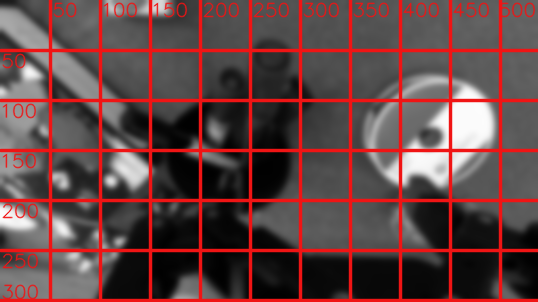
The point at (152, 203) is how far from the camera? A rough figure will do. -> 12 inches
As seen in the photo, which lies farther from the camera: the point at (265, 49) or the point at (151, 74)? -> the point at (151, 74)
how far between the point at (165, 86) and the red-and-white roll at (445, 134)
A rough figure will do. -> 10 inches
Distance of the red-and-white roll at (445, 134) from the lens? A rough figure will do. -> 10 inches
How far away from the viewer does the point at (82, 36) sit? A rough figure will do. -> 11 inches
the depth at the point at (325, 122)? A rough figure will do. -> 11 inches
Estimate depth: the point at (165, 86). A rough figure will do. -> 11 inches
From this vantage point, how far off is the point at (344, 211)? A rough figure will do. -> 13 inches
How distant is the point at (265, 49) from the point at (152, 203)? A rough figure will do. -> 10 inches
